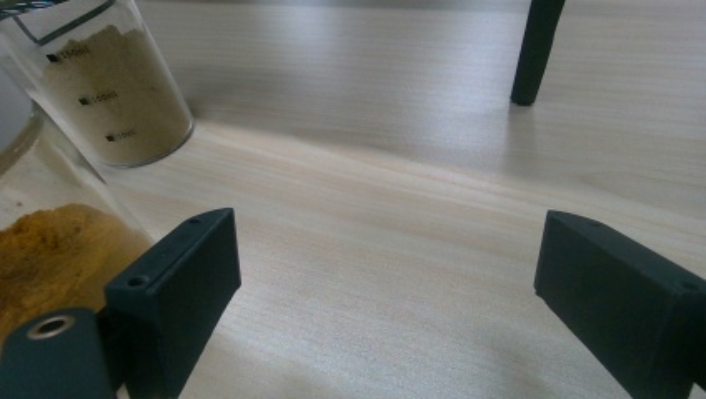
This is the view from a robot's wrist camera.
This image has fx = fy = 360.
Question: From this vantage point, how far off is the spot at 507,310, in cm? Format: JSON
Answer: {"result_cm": 16.5}

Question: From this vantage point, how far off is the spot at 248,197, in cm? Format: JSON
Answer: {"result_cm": 24.0}

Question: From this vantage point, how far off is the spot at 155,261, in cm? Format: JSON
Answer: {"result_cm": 6.7}

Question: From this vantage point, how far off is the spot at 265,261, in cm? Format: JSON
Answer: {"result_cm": 20.1}

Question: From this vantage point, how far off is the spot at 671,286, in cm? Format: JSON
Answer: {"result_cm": 6.3}

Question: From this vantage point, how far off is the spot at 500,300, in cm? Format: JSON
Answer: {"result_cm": 16.9}

